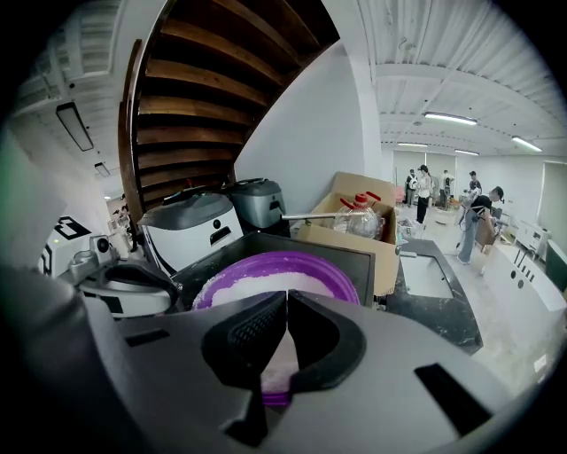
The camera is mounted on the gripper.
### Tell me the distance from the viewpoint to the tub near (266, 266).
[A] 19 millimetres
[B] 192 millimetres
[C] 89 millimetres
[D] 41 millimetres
[B]

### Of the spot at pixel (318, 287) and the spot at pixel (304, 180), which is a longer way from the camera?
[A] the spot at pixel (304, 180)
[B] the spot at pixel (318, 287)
[A]

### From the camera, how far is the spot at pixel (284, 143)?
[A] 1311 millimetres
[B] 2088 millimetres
[A]

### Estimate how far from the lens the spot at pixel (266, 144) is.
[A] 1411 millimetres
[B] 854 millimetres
[A]

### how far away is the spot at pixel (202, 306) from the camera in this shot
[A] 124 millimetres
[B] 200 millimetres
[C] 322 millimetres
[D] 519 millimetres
[A]

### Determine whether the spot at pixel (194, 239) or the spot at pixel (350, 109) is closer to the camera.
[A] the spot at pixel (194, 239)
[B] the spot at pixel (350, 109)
[A]

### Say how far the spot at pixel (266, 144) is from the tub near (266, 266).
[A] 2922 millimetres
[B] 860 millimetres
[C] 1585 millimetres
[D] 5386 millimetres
[C]

